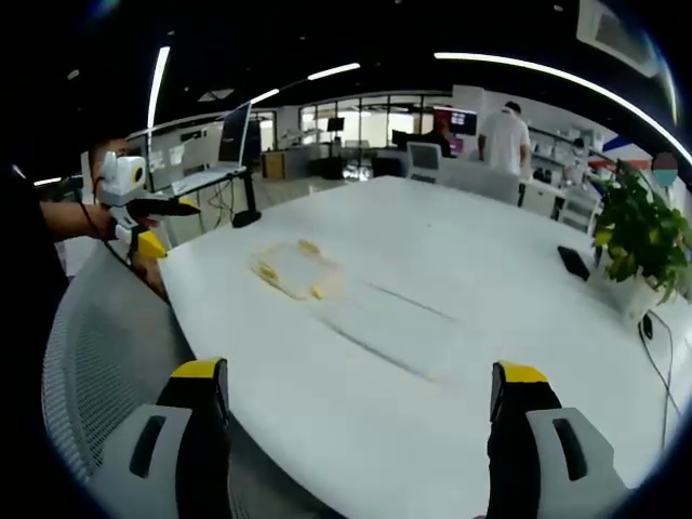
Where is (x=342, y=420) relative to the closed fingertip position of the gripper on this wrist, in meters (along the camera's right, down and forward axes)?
(-0.024, 0.098, 0.058)

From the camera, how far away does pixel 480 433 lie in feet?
0.515

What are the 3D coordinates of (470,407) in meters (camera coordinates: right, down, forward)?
(0.122, 0.153, 0.186)

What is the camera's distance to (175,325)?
0.947 feet

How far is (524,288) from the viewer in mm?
355

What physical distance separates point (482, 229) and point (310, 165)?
5.272 meters

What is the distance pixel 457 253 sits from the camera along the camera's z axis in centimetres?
46.4

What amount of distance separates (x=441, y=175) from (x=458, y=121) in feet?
8.333

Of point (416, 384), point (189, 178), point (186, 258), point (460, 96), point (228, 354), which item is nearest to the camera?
point (416, 384)

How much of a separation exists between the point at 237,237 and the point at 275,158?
5000mm

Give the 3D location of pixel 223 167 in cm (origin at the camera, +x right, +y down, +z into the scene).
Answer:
(-51.7, -37.7, 73.2)

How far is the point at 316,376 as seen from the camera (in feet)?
0.754

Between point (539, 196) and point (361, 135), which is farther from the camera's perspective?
point (361, 135)

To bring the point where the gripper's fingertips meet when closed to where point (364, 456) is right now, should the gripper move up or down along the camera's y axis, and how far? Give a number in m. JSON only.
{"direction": "down", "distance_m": 0.119}

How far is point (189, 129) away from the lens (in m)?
4.089

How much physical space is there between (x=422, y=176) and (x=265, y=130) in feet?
15.731

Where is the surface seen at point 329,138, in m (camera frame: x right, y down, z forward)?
(-0.667, -3.166, 5.205)

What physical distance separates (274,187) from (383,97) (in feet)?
12.343

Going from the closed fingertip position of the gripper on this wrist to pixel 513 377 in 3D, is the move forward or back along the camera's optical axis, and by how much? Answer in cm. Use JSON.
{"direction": "back", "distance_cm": 4.7}

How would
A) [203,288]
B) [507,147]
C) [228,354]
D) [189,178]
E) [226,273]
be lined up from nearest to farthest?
[228,354], [203,288], [226,273], [189,178], [507,147]

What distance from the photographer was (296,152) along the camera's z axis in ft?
15.589

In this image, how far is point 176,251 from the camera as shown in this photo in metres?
0.488

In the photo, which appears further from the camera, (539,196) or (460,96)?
(460,96)

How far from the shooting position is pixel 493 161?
1.960 metres

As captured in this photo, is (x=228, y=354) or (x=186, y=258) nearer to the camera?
(x=228, y=354)

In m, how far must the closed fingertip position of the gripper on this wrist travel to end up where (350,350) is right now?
0.144

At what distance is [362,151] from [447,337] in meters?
5.597
